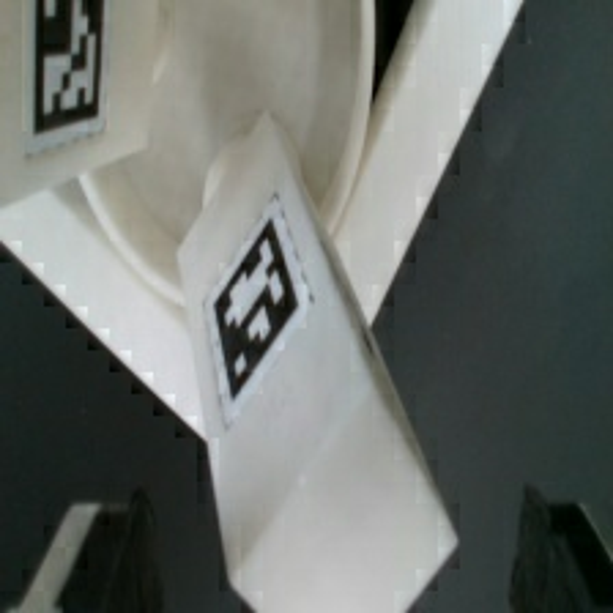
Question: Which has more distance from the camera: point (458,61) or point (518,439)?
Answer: Point (518,439)

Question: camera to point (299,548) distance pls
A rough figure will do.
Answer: 8 cm

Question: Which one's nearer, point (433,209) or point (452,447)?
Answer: Point (433,209)

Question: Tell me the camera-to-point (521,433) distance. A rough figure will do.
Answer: 19 cm

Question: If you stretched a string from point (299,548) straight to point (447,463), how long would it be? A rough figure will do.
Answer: 13 cm

